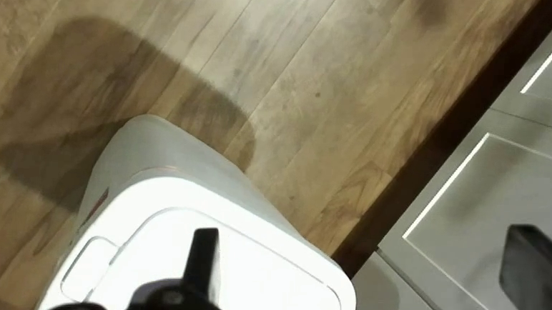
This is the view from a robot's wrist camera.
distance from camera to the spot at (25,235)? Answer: approximately 43.0 in
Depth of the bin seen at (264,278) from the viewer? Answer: approximately 26.2 in
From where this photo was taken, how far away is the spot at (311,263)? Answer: approximately 26.7 in
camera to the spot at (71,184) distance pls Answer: approximately 42.9 in
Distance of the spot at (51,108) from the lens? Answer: approximately 41.1 in
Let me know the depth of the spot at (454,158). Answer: approximately 46.3 in
